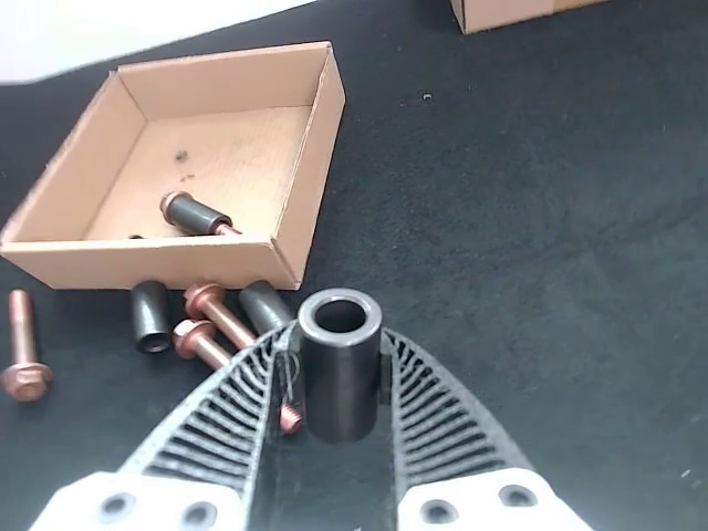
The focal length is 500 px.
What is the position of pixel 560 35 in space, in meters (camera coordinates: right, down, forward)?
(0.137, -0.144, 0.328)

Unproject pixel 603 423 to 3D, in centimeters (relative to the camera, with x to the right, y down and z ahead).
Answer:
(9.4, 6.1, 18.6)

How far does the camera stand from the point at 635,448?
0.179 m

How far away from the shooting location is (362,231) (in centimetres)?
26.8

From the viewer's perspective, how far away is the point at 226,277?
25.1 centimetres

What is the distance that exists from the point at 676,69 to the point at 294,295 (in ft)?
0.819

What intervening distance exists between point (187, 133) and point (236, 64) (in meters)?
0.058

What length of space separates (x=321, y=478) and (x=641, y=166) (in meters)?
0.211

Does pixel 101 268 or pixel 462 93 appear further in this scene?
pixel 462 93

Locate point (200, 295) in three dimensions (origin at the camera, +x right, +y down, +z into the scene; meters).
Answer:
(-0.071, 0.019, 0.243)

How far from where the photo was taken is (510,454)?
86 mm

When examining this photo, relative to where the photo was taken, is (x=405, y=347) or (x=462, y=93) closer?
(x=405, y=347)

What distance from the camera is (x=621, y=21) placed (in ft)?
1.057

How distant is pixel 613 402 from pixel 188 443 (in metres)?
0.163

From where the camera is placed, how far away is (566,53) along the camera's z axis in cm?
31.6

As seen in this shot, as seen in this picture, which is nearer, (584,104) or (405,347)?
(405,347)

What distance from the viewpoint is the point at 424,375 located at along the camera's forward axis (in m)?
0.111

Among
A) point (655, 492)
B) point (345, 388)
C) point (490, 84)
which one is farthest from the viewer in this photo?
point (490, 84)

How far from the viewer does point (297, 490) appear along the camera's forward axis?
19.8 cm

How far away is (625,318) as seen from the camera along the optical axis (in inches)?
8.16

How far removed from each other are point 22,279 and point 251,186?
0.500 feet

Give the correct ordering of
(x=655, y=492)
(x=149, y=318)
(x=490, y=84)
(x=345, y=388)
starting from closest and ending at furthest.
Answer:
(x=345, y=388), (x=655, y=492), (x=149, y=318), (x=490, y=84)

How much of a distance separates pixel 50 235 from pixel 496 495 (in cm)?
28.2
